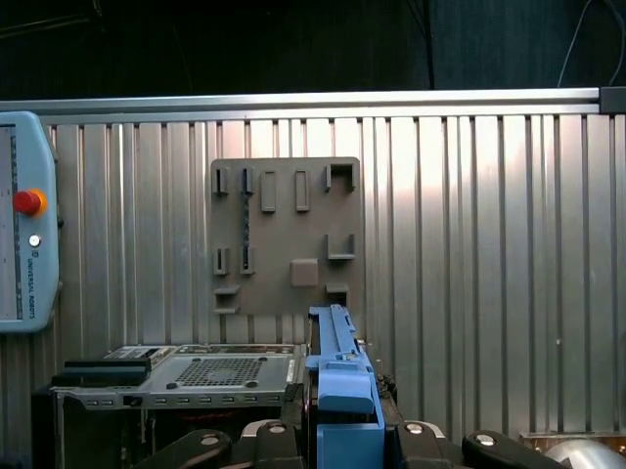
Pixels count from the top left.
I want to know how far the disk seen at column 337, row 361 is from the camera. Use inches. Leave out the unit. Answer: 5.7
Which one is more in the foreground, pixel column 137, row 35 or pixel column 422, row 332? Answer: pixel column 422, row 332
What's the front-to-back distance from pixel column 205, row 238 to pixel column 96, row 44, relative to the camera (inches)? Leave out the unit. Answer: 32.2
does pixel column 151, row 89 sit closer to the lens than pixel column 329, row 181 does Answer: nope
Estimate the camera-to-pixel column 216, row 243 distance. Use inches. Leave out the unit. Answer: 21.1
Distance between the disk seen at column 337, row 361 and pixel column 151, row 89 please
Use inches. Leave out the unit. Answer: 57.6
